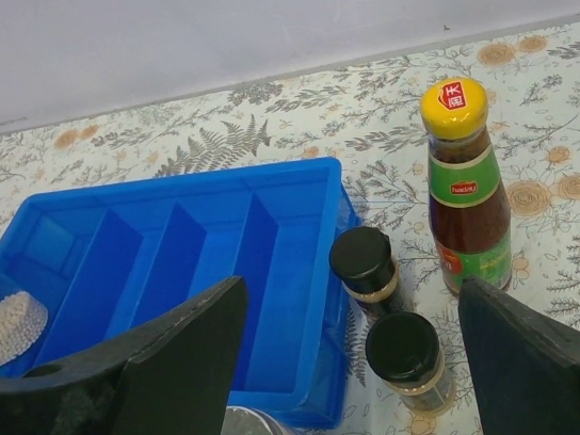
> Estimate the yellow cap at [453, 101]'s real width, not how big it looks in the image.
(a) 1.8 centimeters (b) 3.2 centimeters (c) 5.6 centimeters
b
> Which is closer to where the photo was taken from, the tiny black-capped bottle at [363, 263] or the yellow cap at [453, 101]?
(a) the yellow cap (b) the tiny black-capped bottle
a
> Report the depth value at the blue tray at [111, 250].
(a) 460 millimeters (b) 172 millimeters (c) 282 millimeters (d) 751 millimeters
a
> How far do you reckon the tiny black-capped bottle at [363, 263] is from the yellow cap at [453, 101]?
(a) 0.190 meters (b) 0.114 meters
b
